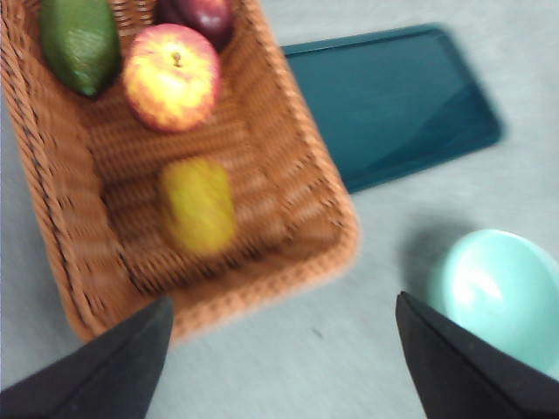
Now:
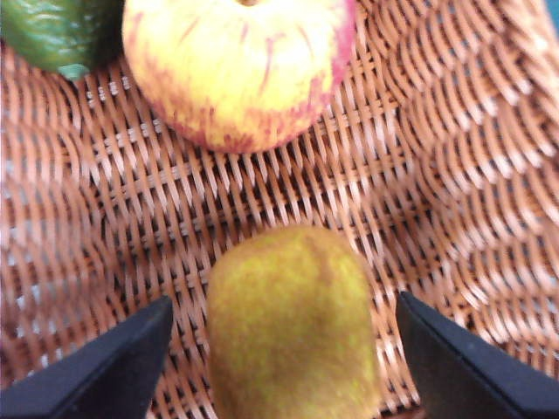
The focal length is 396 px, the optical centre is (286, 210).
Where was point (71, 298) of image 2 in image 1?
[85, 192]
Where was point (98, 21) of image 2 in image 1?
[104, 70]
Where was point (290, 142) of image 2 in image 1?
[194, 135]
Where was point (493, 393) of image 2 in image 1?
on the gripper
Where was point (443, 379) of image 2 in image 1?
on the gripper
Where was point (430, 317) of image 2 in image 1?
on the gripper
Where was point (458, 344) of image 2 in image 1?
on the gripper
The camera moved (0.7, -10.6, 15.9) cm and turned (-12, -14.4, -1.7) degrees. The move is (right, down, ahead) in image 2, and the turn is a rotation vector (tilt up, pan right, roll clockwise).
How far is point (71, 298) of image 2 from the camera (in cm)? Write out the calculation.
In image 1: (85, 192)
Lens distortion: small
With the camera's turn undone = (85, 192) rotated by (12, 14.4, 1.7) degrees = (196, 108)
Disparity in y = 108 − 298 = -190 px
Pixels from centre = 108 − 210 = -102 px
Depth = (focal length × move down − pixels from centre × move ahead) ÷ disparity = (396 × (-10.6) − (-102) × 15.9) ÷ (-190) = (-4197.6 − (-1621.8)) ÷ (-190) = -2575.8 ÷ (-190) = 13.6 cm
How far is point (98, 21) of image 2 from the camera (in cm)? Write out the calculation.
In image 1: (104, 70)
Lens distortion: small
With the camera's turn undone = (104, 70) rotated by (12, 14.4, 1.7) degrees = (208, -20)
Disparity in x = 208 − 98 = 110 px
Pixels from centre = 208 − 286 = -78 px
Depth = (focal length × move right − pixels from centre × move ahead) ÷ disparity = (396 × 0.7 − (-78) × 15.9) ÷ 110 = (277.2 − (-1240.2)) ÷ 110 = 1517.4 ÷ 110 = 13.8 cm
